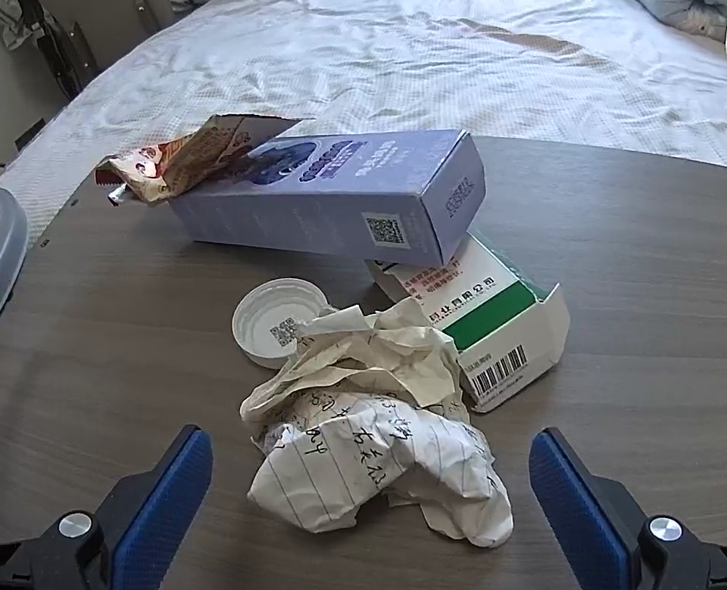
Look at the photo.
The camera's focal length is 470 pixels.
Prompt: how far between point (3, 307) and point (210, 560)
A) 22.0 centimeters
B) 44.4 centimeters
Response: A)

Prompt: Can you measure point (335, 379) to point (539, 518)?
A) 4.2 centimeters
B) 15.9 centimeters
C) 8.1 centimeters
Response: C)

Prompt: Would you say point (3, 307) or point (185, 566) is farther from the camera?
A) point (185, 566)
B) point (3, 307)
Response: B)

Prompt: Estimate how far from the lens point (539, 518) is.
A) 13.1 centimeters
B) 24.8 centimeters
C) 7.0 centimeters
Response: A)

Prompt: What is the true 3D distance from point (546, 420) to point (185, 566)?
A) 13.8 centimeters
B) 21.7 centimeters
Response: A)

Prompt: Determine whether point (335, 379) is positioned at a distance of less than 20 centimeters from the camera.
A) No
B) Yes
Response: B)

